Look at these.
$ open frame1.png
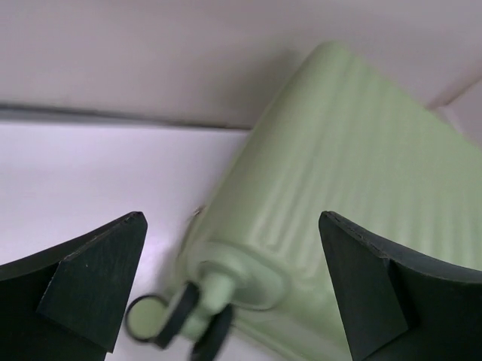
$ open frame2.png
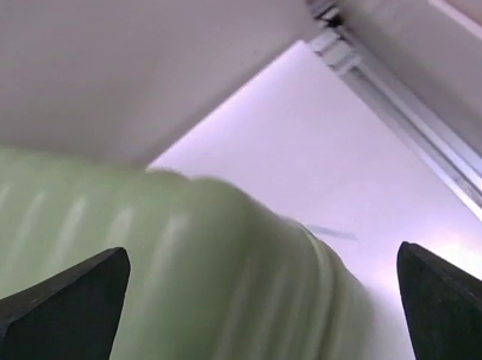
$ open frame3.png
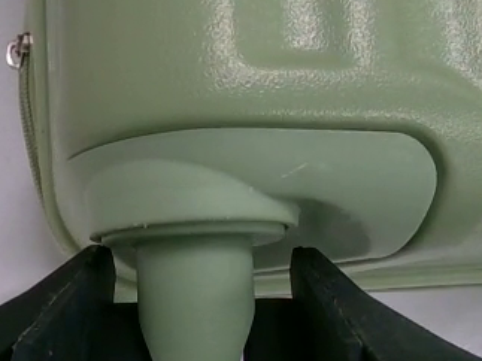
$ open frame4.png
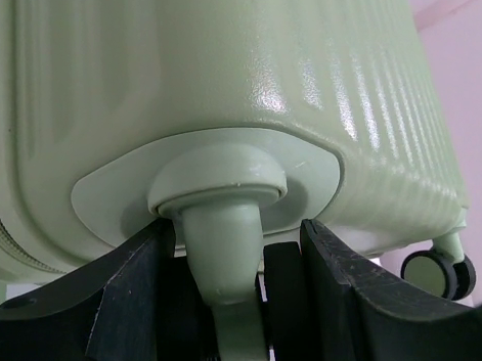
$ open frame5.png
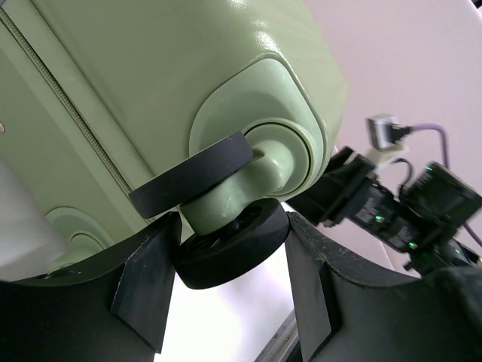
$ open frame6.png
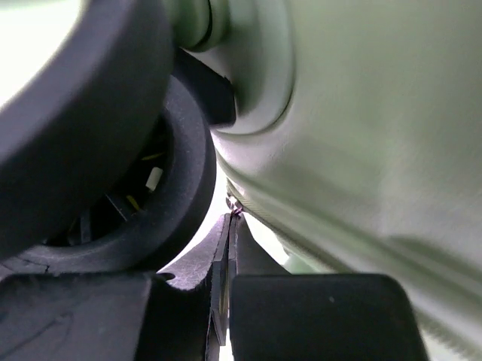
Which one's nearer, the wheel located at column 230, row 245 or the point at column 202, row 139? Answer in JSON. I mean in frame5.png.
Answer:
{"result": "wheel located at column 230, row 245"}
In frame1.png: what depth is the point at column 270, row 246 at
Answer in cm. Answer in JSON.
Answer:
{"result_cm": 24.0}
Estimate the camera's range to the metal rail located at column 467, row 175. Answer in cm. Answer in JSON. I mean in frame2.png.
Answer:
{"result_cm": 40.0}
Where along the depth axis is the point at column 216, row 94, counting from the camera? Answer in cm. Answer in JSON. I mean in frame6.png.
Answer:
{"result_cm": 13.4}
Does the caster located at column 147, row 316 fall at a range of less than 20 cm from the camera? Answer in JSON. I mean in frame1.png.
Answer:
{"result": false}
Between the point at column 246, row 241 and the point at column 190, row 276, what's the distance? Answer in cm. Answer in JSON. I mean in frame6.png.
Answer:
{"result_cm": 3.5}
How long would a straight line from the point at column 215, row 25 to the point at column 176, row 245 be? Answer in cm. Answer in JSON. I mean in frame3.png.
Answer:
{"result_cm": 4.4}
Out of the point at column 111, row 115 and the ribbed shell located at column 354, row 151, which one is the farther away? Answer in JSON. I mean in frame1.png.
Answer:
{"result": "point at column 111, row 115"}
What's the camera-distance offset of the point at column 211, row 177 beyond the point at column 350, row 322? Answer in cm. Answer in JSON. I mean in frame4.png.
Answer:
{"result_cm": 4.4}
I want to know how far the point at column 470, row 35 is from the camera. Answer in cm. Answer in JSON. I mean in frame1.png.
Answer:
{"result_cm": 53.4}
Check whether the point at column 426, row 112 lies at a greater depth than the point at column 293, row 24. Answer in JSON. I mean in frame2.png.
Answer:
{"result": false}
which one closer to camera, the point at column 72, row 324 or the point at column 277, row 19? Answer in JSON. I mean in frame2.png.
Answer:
{"result": "point at column 72, row 324"}
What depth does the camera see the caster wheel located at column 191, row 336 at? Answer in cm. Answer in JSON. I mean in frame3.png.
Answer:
{"result_cm": 11.4}
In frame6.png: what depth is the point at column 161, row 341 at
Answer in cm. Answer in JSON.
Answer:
{"result_cm": 3.9}
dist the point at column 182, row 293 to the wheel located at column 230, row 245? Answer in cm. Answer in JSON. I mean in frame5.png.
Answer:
{"result_cm": 25.4}
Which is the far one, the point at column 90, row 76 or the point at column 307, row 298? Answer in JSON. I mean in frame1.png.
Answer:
{"result": "point at column 90, row 76"}
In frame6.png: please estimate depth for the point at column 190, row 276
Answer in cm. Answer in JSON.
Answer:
{"result_cm": 7.7}
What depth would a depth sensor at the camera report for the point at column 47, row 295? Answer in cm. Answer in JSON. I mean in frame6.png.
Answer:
{"result_cm": 3.5}
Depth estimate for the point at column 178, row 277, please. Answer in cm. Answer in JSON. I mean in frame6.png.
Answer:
{"result_cm": 7.6}
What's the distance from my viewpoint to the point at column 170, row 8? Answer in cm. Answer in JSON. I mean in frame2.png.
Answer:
{"result_cm": 46.7}
